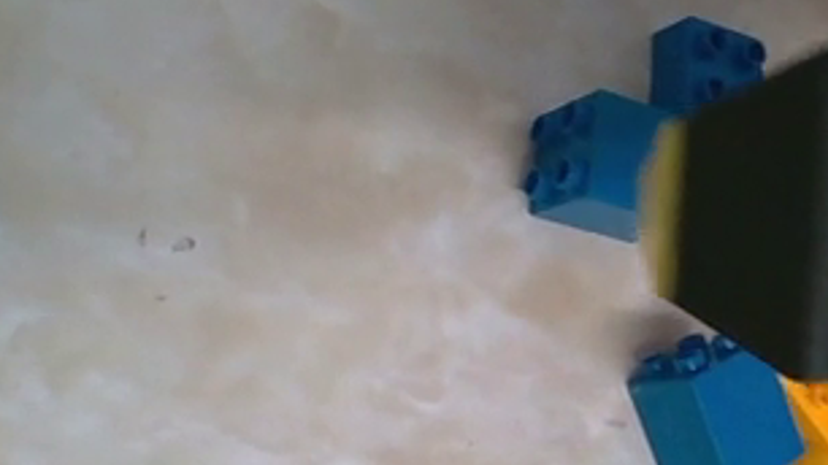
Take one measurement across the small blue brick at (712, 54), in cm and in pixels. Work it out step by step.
Actual span ≈ 3.4 cm
Edge pixels: (653, 80), (750, 38)
Span in pixels = √((750 − 653)² + (80 − 38)²) = 106 px
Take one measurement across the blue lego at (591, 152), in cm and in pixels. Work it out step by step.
Actual span ≈ 3.9 cm
Edge pixels: (573, 224), (607, 90)
Span in pixels = √((607 − 573)² + (224 − 90)²) = 138 px
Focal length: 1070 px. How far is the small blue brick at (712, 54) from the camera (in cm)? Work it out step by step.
Depth = focal length × actual span / span in pixels = 1070 × 3.4 / 106 = 34.3 cm
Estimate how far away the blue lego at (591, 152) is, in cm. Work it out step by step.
Depth = focal length × actual span / span in pixels = 1070 × 3.9 / 138 = 30.2 cm
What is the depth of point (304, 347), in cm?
27.4
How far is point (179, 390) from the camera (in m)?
0.26
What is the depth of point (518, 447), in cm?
30.5
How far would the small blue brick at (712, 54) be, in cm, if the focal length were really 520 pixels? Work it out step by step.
Depth = focal length × actual span / span in pixels = 520 × 3.4 / 106 = 16.7 cm
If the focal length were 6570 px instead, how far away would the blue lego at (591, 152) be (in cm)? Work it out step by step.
Depth = focal length × actual span / span in pixels = 6570 × 3.9 / 138 = 185.7 cm
